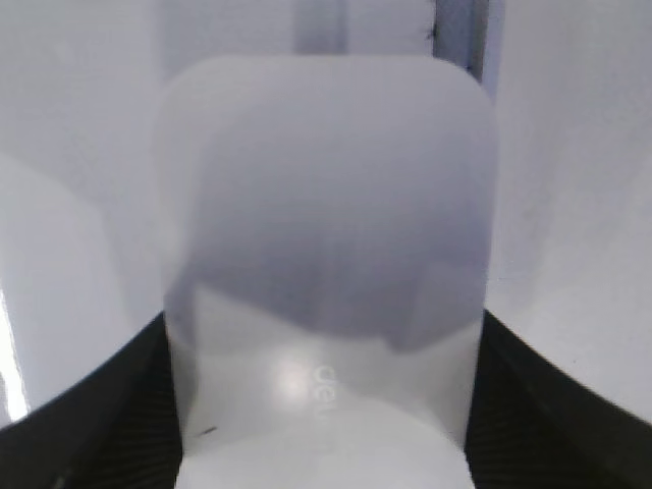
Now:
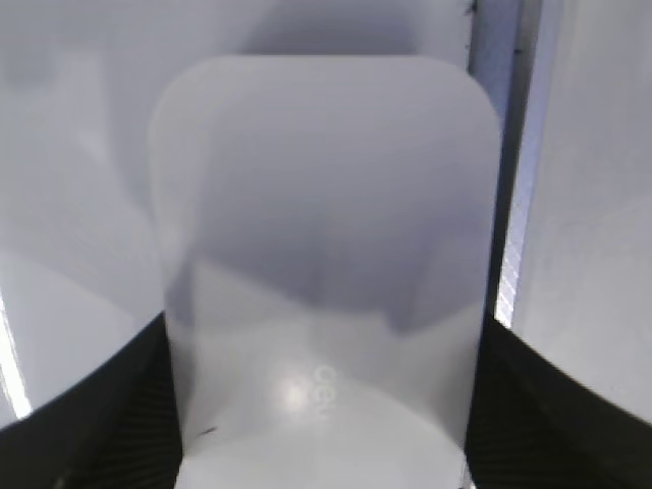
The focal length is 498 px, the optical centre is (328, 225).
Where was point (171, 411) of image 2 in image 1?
on the gripper
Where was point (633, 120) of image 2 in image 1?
[576, 125]
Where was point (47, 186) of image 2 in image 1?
[97, 179]
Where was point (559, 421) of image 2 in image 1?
on the gripper
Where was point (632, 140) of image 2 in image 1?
[577, 141]
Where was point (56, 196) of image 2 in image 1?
[104, 186]
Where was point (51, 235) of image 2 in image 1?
[98, 220]
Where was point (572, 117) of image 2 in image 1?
[525, 122]
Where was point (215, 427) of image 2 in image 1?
moved
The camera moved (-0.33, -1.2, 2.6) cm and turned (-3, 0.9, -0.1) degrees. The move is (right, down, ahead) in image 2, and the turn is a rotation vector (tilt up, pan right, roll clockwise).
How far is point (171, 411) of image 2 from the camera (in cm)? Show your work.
Same point in image 1: it moves with the camera, so can't triangulate
Depth: about 9.6 cm
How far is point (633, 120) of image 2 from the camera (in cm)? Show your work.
Same point in image 1: (576, 125)
Lens distortion: small
Corrected for the turn = (576, 125) rotated by (3, -0.9, 0.1) degrees = (569, 99)
Disparity in x = 569 - 633 = -64 px
Pixels from centre = 569 - 328 = 241 px
Depth = (focal length * move right - pixels from centre * move ahead) / disparity = (498 * (-0.33) - 241 * 2.6) / (-64) = (-164.34 - 626.6) / (-64) = -790.94 / (-64) = 12.4 cm
